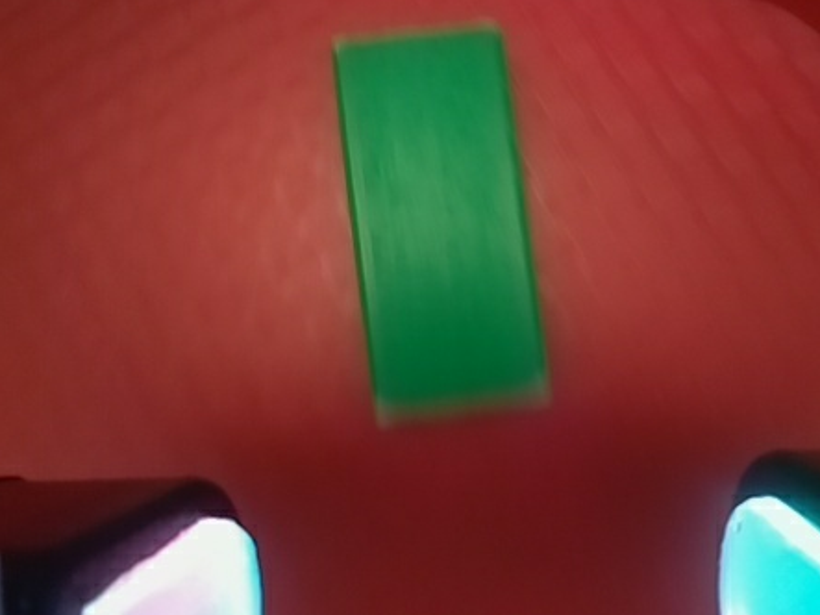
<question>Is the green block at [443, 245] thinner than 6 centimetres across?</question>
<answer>yes</answer>
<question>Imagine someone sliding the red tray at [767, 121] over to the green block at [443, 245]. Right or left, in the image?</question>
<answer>left</answer>
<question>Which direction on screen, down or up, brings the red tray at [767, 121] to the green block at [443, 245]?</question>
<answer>down</answer>
